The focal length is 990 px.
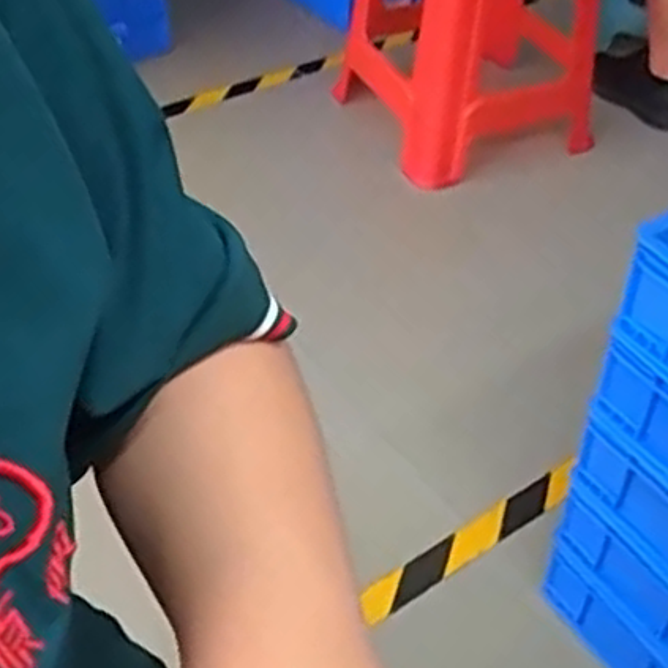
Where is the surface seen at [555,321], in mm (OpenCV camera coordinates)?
(412, -24, 1831)

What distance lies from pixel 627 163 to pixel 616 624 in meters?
0.95

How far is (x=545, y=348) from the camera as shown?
6.064 ft

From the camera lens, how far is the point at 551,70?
5.976 ft

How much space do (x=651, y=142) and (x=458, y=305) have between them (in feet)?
1.58

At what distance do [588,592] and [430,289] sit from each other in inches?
39.97

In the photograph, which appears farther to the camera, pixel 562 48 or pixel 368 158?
pixel 368 158

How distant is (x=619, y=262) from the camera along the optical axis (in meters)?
1.75

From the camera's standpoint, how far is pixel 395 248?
2.03m

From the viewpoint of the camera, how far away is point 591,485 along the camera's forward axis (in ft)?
3.21

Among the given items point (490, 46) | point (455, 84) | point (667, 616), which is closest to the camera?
point (667, 616)

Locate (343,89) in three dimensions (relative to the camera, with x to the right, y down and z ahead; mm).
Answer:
(18, -467, 1864)

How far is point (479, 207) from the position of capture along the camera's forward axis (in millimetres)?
1927

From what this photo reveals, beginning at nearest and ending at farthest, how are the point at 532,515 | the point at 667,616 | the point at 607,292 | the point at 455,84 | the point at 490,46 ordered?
the point at 667,616, the point at 532,515, the point at 455,84, the point at 607,292, the point at 490,46

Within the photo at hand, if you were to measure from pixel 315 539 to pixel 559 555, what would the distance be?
33.23 inches

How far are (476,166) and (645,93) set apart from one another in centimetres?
35.0

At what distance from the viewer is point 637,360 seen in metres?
0.85

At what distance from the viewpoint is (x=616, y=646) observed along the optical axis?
1043 millimetres

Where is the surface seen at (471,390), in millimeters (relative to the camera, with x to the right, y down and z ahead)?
(268, 110, 1928)

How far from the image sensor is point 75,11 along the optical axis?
0.26 m

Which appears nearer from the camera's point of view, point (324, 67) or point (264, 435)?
point (264, 435)

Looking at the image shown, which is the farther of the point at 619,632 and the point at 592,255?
the point at 592,255

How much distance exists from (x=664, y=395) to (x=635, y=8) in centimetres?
126.0
